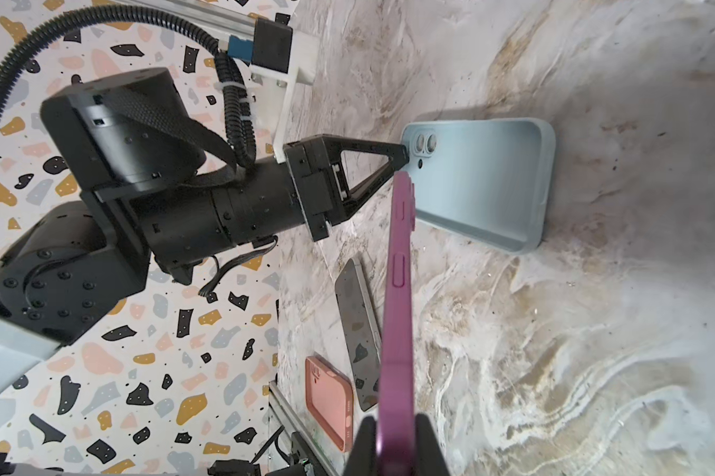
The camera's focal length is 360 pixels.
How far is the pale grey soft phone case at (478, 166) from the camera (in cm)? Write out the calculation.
Actual size ≈ 7.8 cm
Endpoints: (478, 120), (478, 240)
Size in pixels = 240 − 120 = 120 px
Distance = focal length × actual size / size in pixels = 360 × 7.8 / 120 = 23.4 cm
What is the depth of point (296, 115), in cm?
65.9
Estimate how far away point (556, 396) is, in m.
0.194
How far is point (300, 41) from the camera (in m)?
0.255
